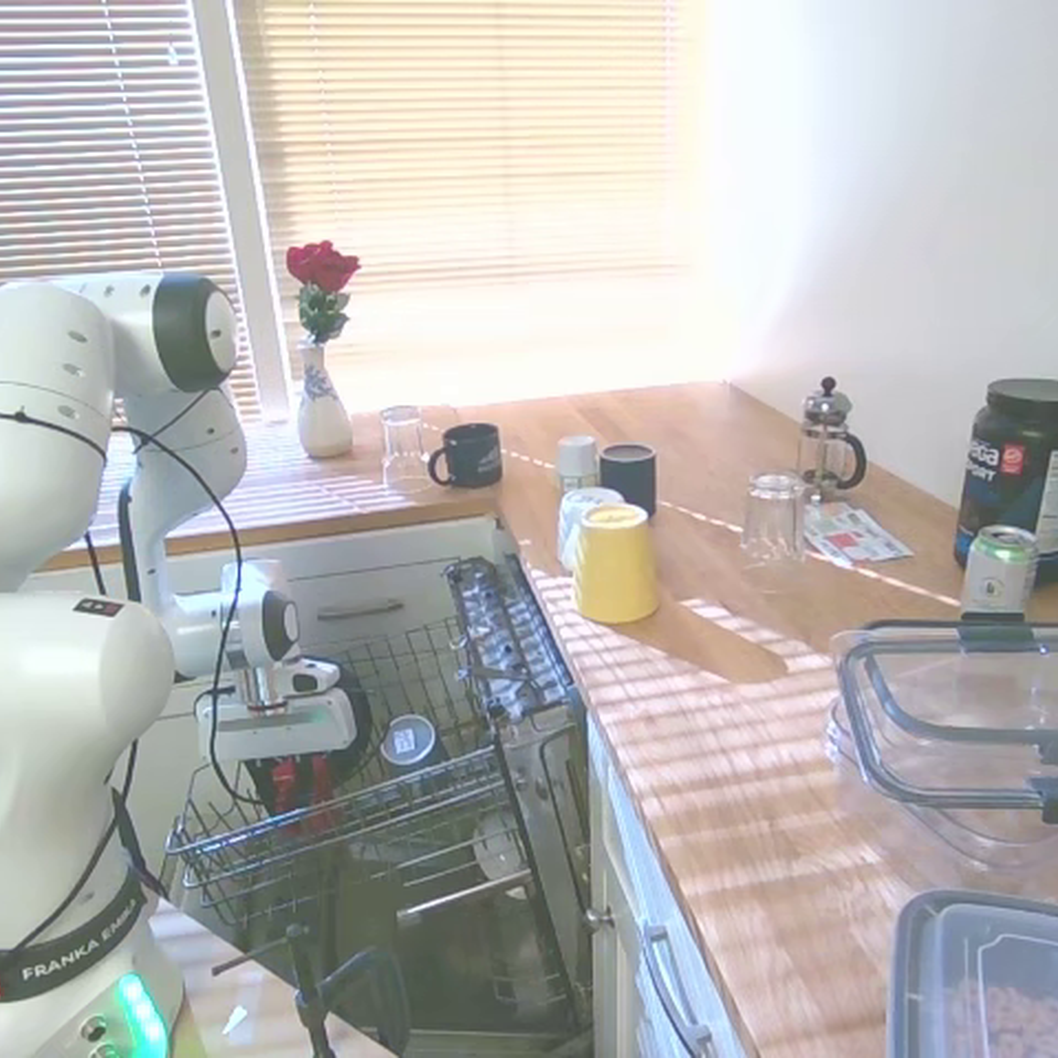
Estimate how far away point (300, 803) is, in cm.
111.9
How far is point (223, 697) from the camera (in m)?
1.13
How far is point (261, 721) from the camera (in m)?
1.11
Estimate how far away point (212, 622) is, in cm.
98.5
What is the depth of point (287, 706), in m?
1.11
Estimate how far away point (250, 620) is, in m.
0.99
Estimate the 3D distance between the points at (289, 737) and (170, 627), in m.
0.23
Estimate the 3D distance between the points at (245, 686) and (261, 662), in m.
0.09
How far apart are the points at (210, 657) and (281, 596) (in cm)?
10.4
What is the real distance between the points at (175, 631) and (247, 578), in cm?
11.1
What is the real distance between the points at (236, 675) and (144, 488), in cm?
29.6
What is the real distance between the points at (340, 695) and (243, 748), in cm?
14.1
